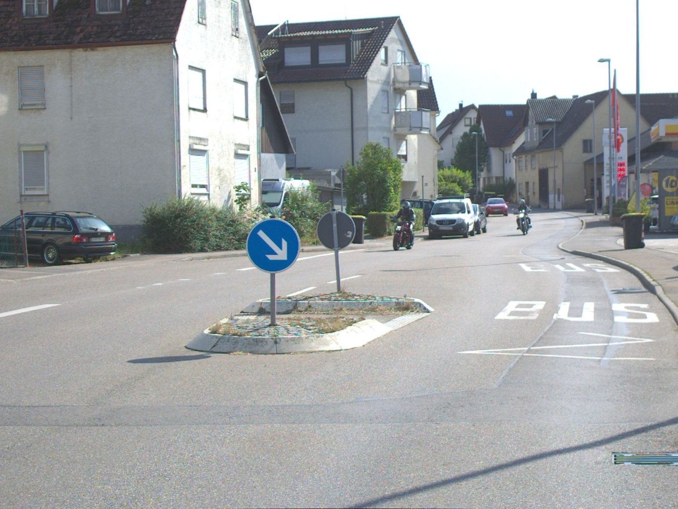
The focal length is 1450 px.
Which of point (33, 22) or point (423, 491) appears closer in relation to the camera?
point (423, 491)

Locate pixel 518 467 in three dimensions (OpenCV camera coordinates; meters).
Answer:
(1.09, 1.29, 8.86)

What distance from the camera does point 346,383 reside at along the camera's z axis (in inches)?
511

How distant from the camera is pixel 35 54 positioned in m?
47.4

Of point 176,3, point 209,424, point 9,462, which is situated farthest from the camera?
point 176,3

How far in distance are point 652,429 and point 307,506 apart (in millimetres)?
3668

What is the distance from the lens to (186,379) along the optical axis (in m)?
13.3

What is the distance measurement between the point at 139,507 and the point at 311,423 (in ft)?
9.90

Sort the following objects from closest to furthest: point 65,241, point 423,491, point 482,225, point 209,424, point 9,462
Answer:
point 423,491 < point 9,462 < point 209,424 < point 65,241 < point 482,225

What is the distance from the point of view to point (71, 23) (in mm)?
47531

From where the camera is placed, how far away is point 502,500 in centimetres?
786

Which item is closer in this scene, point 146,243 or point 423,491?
point 423,491

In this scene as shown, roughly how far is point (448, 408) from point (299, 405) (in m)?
1.20

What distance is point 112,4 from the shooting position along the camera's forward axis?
47.4 m

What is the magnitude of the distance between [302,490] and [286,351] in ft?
23.6

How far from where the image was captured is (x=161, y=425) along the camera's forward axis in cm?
1067

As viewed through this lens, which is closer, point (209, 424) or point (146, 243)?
point (209, 424)

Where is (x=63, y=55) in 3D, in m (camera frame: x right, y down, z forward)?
(-8.94, -6.40, 47.14)

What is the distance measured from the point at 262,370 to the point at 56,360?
7.52 feet

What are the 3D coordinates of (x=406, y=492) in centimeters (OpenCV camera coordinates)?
(37, 130, 803)

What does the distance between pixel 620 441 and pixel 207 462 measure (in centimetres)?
286

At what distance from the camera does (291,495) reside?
8.04 metres

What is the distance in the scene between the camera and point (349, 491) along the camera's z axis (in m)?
8.17
